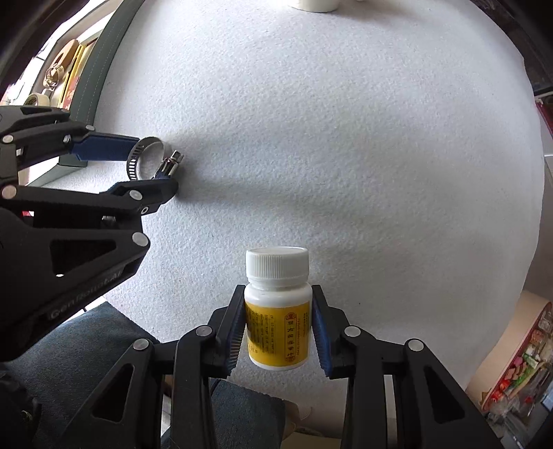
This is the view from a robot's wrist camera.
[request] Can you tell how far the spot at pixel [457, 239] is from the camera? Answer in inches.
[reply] It's roughly 5.0 inches from the lens.
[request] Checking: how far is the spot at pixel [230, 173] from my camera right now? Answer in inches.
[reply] The depth is 5.0 inches.
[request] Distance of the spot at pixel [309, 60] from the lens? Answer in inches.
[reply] About 4.5 inches from the camera.
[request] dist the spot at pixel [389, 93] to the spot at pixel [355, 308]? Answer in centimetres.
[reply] Approximately 16.0 centimetres.
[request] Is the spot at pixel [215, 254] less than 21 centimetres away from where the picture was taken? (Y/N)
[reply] Y.
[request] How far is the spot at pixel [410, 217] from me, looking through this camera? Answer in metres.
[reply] I'd say 0.127 metres.
